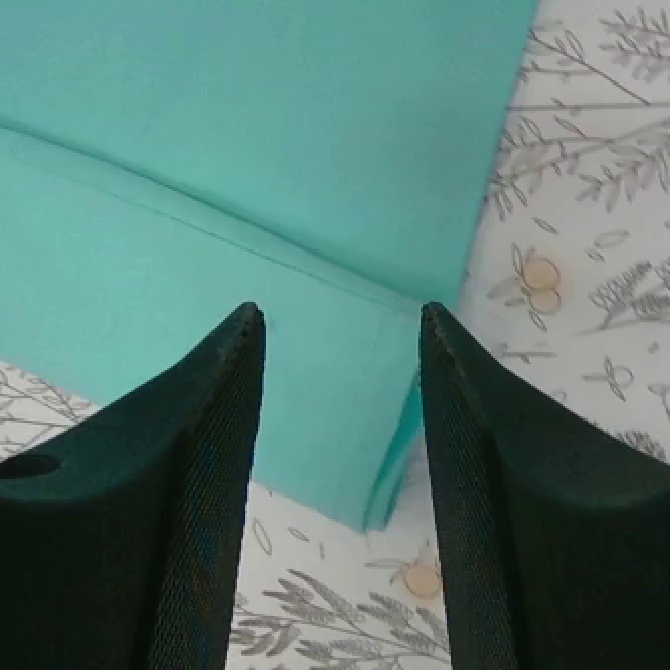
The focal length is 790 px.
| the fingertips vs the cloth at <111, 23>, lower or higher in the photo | lower |
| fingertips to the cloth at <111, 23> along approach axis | 13.5 centimeters |
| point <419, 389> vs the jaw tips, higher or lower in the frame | lower |
